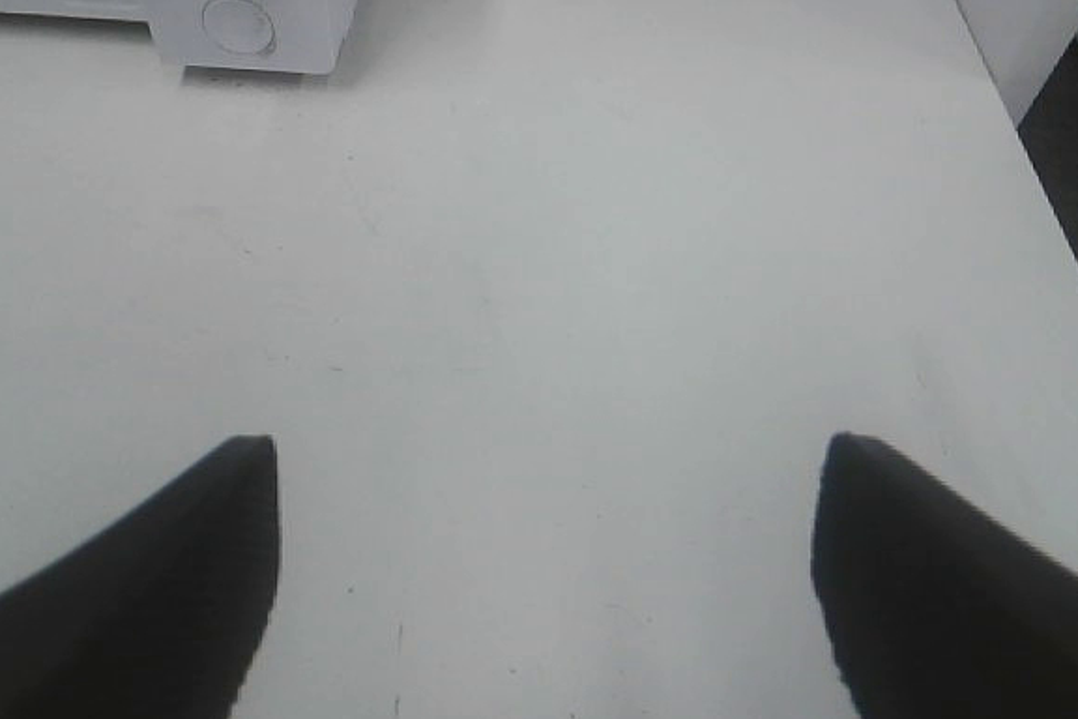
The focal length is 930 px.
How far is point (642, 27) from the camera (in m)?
0.58
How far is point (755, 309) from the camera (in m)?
0.45
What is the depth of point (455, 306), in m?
0.43
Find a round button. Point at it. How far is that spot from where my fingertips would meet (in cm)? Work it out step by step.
Where the fingertips would meet: pixel (553, 502), depth ≈ 12.0 cm
Round button: pixel (238, 23), depth ≈ 48.1 cm
Ahead = object depth - fingertip depth = 48.1 - 12.0 = 36.1 cm
Right of the fingertips ≈ -16.0 cm
Down from the fingertips ≈ -15.2 cm
Straight-line distance = √(ahead² + right² + down²) = √(36.1² + (-16.0)² + (-15.2)²) = 42.3 cm
